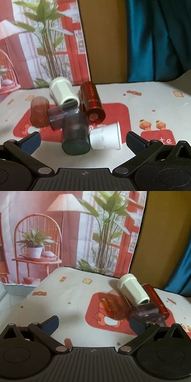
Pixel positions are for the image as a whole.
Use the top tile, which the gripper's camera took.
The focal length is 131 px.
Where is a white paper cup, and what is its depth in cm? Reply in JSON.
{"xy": [105, 137], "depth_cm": 26.8}
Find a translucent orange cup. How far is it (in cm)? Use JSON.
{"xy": [39, 113], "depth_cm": 37.6}
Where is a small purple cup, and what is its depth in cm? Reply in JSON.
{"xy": [57, 117], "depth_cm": 35.2}
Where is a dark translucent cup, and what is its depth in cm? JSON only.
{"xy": [75, 137], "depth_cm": 27.7}
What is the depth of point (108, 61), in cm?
64.0
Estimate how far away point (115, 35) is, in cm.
52.0
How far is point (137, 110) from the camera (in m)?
0.393
